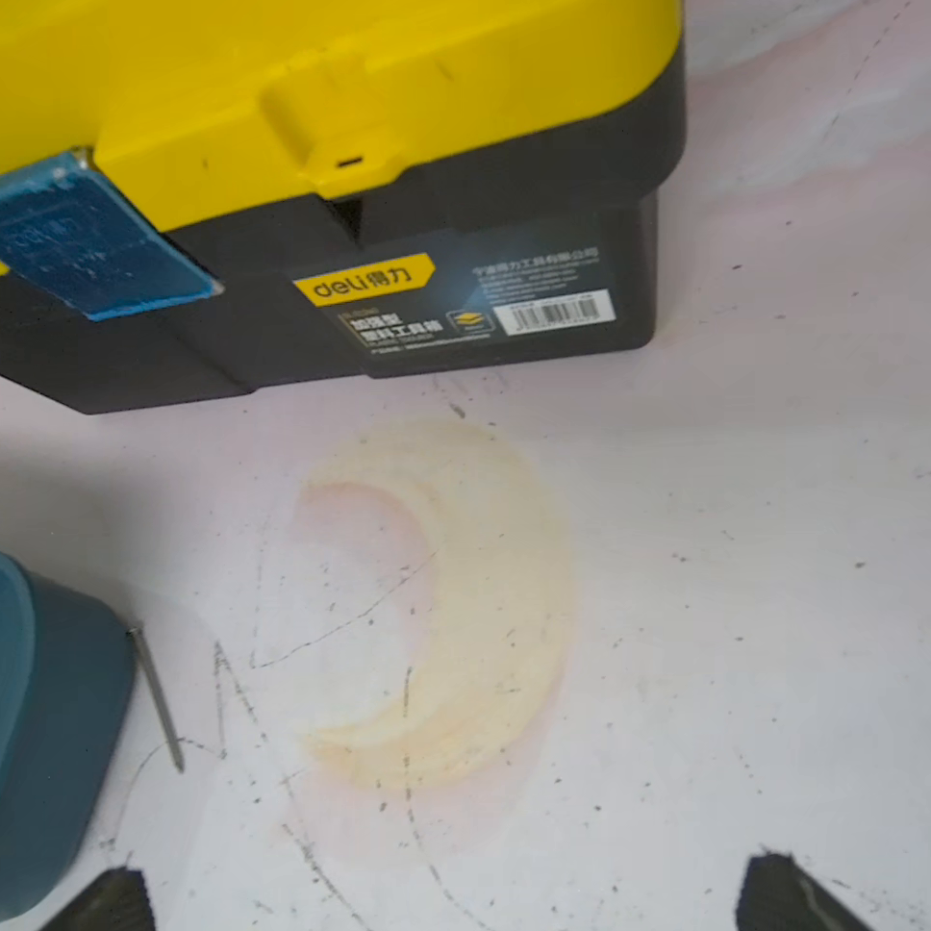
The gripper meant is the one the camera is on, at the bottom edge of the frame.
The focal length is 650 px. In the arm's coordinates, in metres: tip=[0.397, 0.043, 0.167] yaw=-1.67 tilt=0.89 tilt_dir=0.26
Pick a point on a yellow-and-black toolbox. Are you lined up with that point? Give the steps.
Yellow-and-black toolbox: pixel (149, 183)
Where the gripper would land if lowered straight down: (611, 831)
Offset right in the picture ≈ -0.086 m
Offset up in the picture ≈ 0.157 m
Picture right, in the arm's axes = (cos(yaw), sin(yaw)) = (cos(-1.67), sin(-1.67)) = (-0.099, -0.995)
Picture up, in the arm's axes = (-sin(yaw), cos(yaw)) = (0.995, -0.099)
Move = offset right * picture right + offset up * picture up = -0.086 * (-0.099, -0.995) + 0.157 * (0.995, -0.099) = (0.165, 0.070) m
Goal = tip + move = (0.397, 0.043) + (0.165, 0.070) = (0.562, 0.113) m
Distance to move = sqrt(0.165^2 + 0.070^2) = 0.179 m
Lined up (within 0.02 m)? 0.179 >= 0.02, so no
